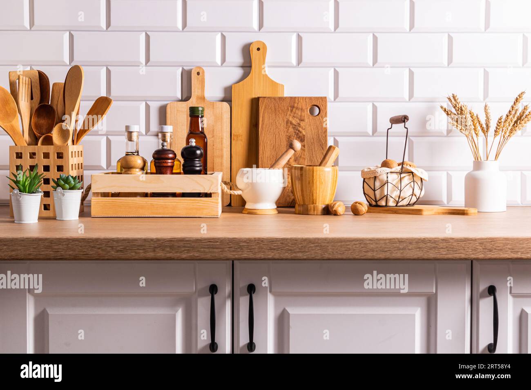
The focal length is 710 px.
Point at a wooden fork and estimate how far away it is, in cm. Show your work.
Location: (26, 109)
Endpoints: (21, 75), (29, 144)
Apparent size = √((29 − 21)² + (144 − 75)²) = 69 px
Real size ≈ 16.6 cm
Distance from the camera = focal length × real size ÷ apparent size = 710 × 16.6 ÷ 69 = 170.8 cm
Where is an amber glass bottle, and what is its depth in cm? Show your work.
Location: (198, 132)
Endpoints: (193, 107), (205, 174)
Apparent size = √((205 − 193)² + (174 − 107)²) = 68 px
Real size ≈ 16.9 cm
Distance from the camera = focal length × real size ÷ apparent size = 710 × 16.9 ÷ 68 = 176.5 cm
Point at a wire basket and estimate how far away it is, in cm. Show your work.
Location: (394, 181)
Endpoints: (390, 206), (404, 115)
Apparent size = √((404 − 390)² + (206 − 115)²) = 92 px
Real size ≈ 22.5 cm
Distance from the camera = focal length × real size ÷ apparent size = 710 × 22.5 ÷ 92 = 173.6 cm
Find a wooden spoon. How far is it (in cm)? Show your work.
Location: (72, 96)
Endpoints: (68, 144), (76, 65)
Apparent size = √((76 − 68)² + (144 − 65)²) = 79 px
Real size ≈ 18.8 cm
Distance from the camera = focal length × real size ÷ apparent size = 710 × 18.8 ÷ 79 = 169.0 cm
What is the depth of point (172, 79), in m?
1.874
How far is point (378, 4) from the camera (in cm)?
187.0
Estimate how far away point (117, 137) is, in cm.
188.3
